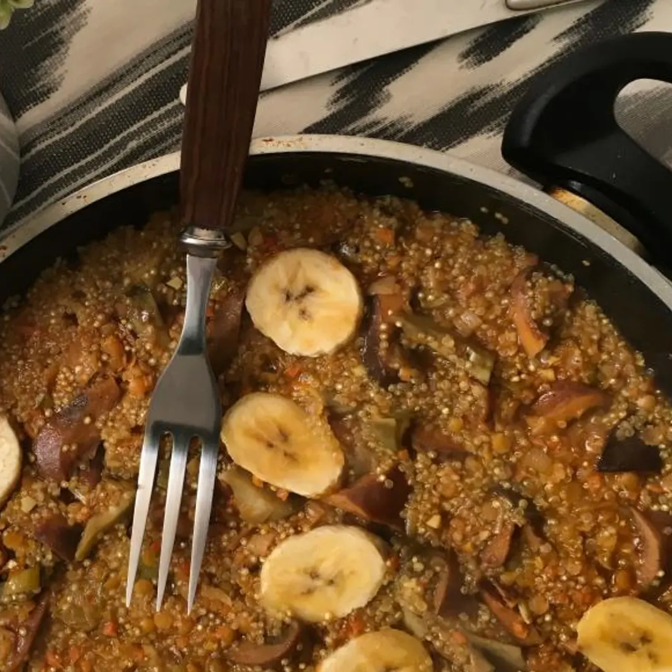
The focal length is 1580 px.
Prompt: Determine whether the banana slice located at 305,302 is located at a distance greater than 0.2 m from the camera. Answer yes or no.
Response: yes

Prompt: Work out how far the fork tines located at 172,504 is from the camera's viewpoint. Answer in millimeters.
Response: I'd estimate 431 mm.

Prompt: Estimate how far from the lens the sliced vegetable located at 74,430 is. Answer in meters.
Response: It's about 0.446 m away.

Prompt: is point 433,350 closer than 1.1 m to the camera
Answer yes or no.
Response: yes

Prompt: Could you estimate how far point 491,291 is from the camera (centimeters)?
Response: I'd say 44.8 cm.

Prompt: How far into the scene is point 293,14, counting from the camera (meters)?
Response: Looks like 0.457 m.

